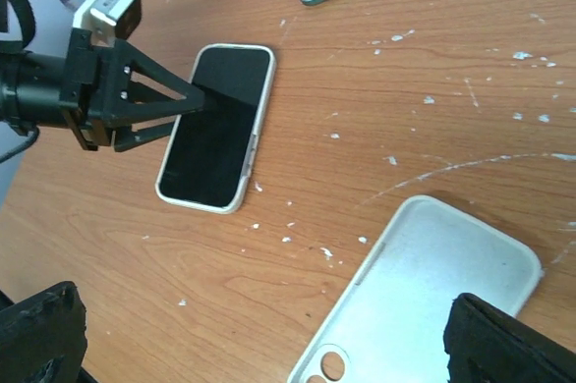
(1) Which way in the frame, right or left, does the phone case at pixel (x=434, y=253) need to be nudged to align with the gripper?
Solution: left
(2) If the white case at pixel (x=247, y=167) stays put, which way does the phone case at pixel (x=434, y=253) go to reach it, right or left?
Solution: left
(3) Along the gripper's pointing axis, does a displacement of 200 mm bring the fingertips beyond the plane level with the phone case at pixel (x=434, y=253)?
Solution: yep
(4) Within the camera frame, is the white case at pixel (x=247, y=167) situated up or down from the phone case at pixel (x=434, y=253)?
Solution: up
